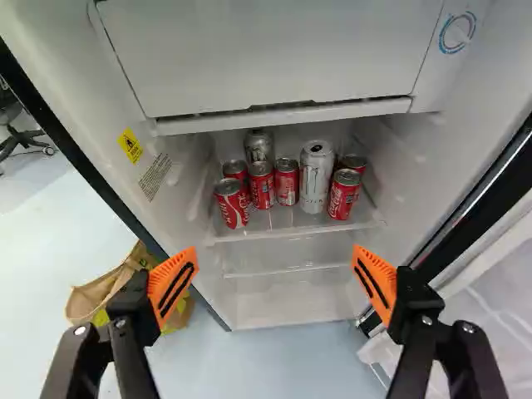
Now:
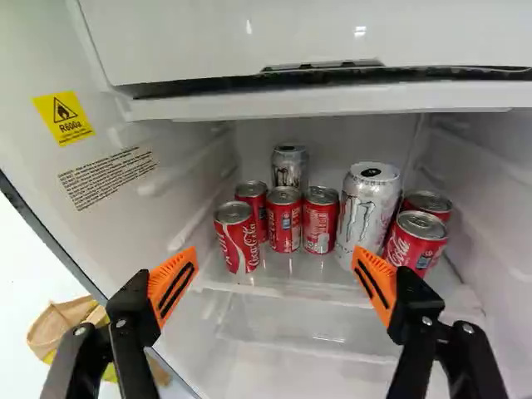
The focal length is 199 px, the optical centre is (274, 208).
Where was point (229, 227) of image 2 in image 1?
[229, 197]
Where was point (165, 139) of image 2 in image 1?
[172, 141]
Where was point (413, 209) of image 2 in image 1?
[343, 168]
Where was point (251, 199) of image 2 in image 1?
[237, 174]
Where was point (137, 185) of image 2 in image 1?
[167, 179]
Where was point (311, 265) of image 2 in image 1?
[284, 213]
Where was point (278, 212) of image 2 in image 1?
[258, 181]
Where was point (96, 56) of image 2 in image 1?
[136, 100]
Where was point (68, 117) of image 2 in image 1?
[132, 145]
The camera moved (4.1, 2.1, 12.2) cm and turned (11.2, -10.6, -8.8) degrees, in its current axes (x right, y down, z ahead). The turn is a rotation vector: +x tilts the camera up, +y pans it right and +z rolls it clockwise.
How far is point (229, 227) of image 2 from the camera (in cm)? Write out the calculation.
Match in image 1: (229, 197)
Lens distortion: small
Corrected for the turn = (229, 197) rotated by (-11.2, 10.6, 8.8) degrees = (266, 232)
Parallax in x = 266 - 229 = 37 px
Pixels from centre = 266 - 274 = -8 px
Depth = (focal length × move right - pixels from centre × move ahead) / parallax = (199 × 4.1 - (-8) × 12.2) / 37 = (815.9 - (-97.6)) / 37 = 913.5 / 37 = 24.7 cm
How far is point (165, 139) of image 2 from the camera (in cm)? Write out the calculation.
Match in image 1: (172, 141)
Lens distortion: small
Corrected for the turn = (172, 141) rotated by (-11.2, 10.6, 8.8) degrees = (226, 175)
Parallax in x = 226 - 165 = 61 px
Pixels from centre = 226 - 274 = -48 px
Depth = (focal length × move right - pixels from centre × move ahead) / parallax = (199 × 4.1 - (-48) × 12.2) / 61 = (815.9 - (-585.6)) / 61 = 1401.5 / 61 = 23.0 cm
